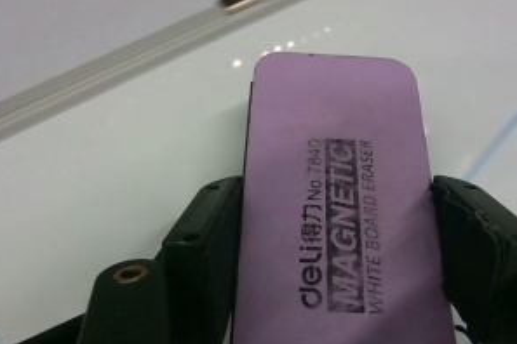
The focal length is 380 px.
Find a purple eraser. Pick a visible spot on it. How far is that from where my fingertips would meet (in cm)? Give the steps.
Where the fingertips would meet: pixel (333, 218), depth ≈ 11.4 cm
Purple eraser: pixel (343, 336), depth ≈ 7.6 cm
Forward = object depth - fingertip depth = 7.6 - 11.4 = -3.8 cm
Right of the fingertips ≈ -0.1 cm
Down from the fingertips ≈ 2.1 cm
Straight-line distance = √(forward² + right² + down²) = √((-3.8)² + (-0.1)² + 2.1²) = 4.3 cm
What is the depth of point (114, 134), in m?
0.143
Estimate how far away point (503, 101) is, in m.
0.148
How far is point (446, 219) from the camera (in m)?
0.084
